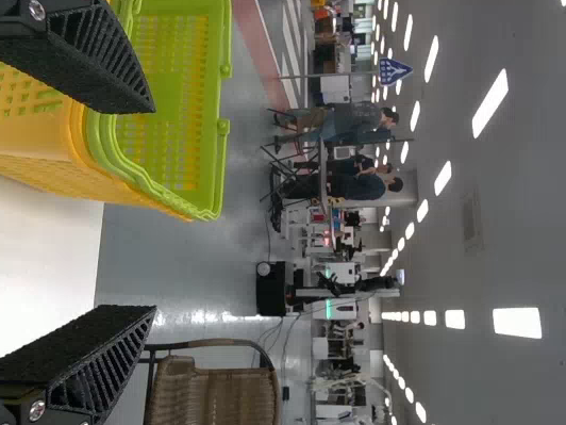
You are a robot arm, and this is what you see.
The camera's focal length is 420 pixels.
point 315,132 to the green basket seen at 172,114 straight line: 486 centimetres.
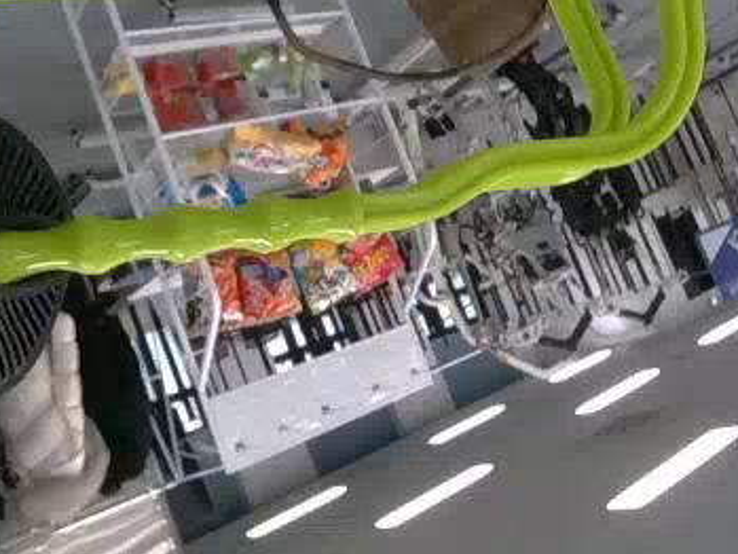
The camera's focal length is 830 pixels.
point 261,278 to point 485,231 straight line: 209 centimetres.
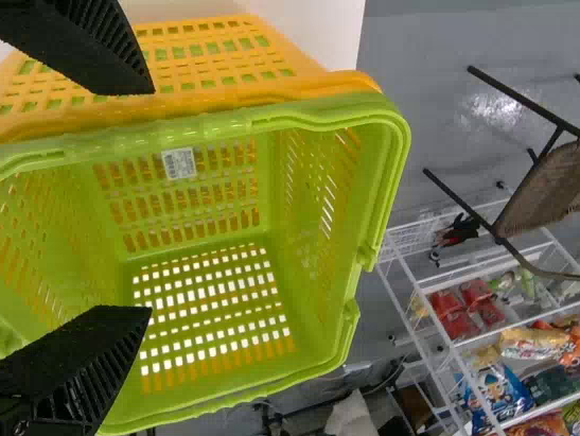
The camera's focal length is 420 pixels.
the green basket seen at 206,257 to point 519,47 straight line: 141 centimetres.
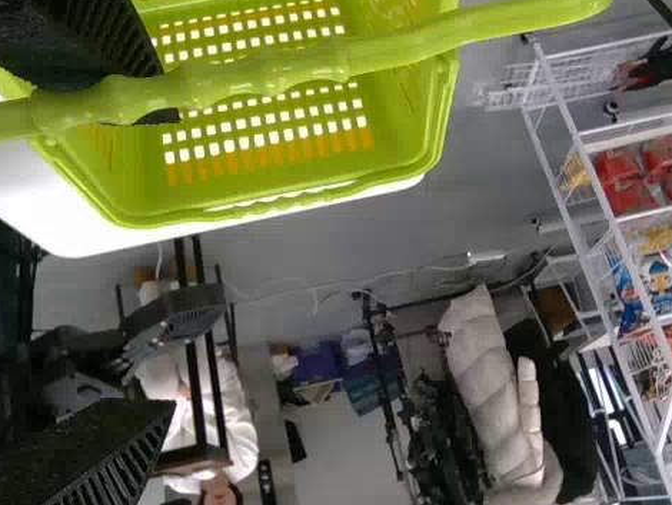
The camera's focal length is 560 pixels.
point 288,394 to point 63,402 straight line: 409 centimetres.
